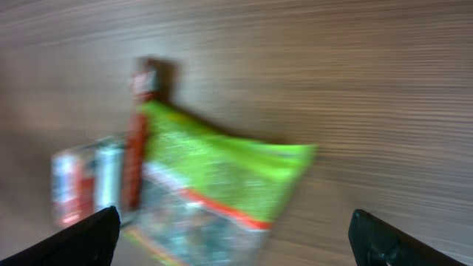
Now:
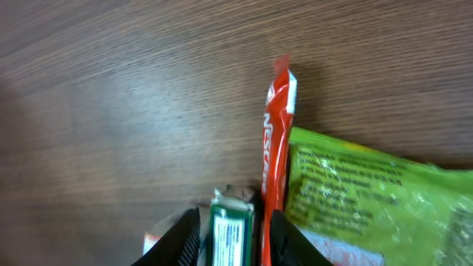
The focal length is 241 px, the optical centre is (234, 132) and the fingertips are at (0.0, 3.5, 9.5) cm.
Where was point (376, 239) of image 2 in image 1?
[183, 165]
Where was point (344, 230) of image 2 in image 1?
[171, 159]
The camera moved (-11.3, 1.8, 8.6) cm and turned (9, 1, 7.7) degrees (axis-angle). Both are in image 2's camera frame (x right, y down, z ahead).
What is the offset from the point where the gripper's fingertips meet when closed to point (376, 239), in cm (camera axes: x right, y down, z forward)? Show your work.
In image 1: (183, 165)
Lens distortion: small
Without the rotation = (183, 165) rotated by (-9, -1, -7.7) degrees = (184, 212)
Disparity in x = 184 - 376 = -192 px
Pixels from centre = 184 - 234 = -50 px
Depth = (focal length · move right - pixels from centre · move ahead) / disparity = (241 · (-11.3) - (-50) · 8.6) / (-192) = (-2723.3 - (-430)) / (-192) = -2293.3 / (-192) = 11.9 cm
Right of the camera = (x - centre x) · depth / focal length = (376 - 234) · 11.9 / 241 = 7.0 cm
Down from the camera = (y - centre y) · depth / focal length = (239 - 132) · 11.9 / 241 = 5.3 cm
Offset = (right, down, depth) - fingertips = (7.0, 5.3, 11.9) - (0.0, 3.5, 9.5) = (7.0, 1.8, 2.4) cm
Between the fingers? no
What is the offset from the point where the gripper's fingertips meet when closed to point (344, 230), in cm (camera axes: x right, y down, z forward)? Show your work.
In image 1: (171, 159)
Lens distortion: small
Without the rotation = (171, 159) rotated by (-9, -1, -7.7) degrees = (171, 207)
Disparity in x = 171 - 344 = -173 px
Pixels from centre = 171 - 234 = -63 px
Depth = (focal length · move right - pixels from centre · move ahead) / disparity = (241 · (-11.3) - (-63) · 8.6) / (-173) = (-2723.3 - (-541.8)) / (-173) = -2181.5 / (-173) = 12.6 cm
Right of the camera = (x - centre x) · depth / focal length = (344 - 234) · 12.6 / 241 = 5.8 cm
Down from the camera = (y - centre y) · depth / focal length = (230 - 132) · 12.6 / 241 = 5.1 cm
Offset = (right, down, depth) - fingertips = (5.8, 5.1, 12.6) - (0.0, 3.5, 9.5) = (5.8, 1.6, 3.1) cm
Between the fingers? no
